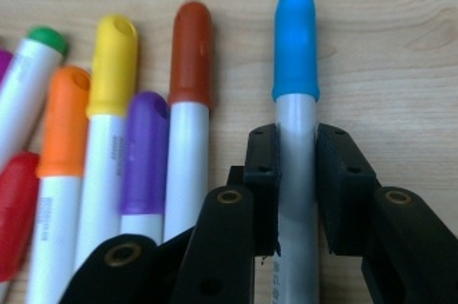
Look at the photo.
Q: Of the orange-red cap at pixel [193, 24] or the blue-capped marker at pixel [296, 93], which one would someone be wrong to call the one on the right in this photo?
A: The orange-red cap.
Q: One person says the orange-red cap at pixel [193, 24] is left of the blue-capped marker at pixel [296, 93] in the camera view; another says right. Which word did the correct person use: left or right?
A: Left.
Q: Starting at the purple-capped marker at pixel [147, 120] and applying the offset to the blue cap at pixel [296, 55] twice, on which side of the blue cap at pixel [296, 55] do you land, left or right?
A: Right.
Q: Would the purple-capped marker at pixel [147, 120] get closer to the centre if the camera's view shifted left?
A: Yes.
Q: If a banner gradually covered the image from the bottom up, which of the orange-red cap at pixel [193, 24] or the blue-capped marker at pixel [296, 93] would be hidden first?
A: The blue-capped marker.
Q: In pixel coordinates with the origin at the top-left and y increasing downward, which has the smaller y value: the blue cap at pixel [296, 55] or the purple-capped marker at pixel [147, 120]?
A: The blue cap.
